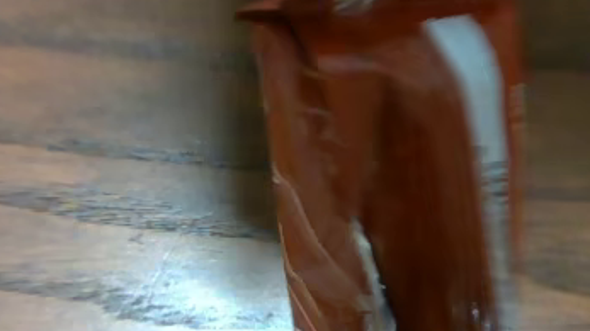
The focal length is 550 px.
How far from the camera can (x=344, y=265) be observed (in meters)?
0.095

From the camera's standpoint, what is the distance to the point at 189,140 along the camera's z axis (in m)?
0.105

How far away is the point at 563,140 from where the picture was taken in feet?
0.328

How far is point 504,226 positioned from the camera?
0.330ft

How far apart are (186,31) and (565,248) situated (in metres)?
0.083

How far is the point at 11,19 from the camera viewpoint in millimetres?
102

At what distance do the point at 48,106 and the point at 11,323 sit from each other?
0.148ft

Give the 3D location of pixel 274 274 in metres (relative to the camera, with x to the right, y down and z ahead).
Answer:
(-0.004, 0.022, 0.110)

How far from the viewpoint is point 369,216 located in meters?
0.093

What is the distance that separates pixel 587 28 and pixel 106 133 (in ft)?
0.294

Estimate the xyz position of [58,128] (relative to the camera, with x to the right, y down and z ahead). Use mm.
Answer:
(-42, -7, 106)

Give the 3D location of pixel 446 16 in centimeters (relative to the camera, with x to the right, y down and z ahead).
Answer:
(2.5, -2.4, 8.9)

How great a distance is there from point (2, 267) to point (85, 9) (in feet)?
0.172

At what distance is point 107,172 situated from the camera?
107mm

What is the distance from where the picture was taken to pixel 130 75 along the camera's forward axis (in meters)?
0.103

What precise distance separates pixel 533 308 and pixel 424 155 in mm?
45

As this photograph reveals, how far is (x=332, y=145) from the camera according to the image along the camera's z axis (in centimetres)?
9.2

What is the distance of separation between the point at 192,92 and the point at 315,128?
0.025 metres
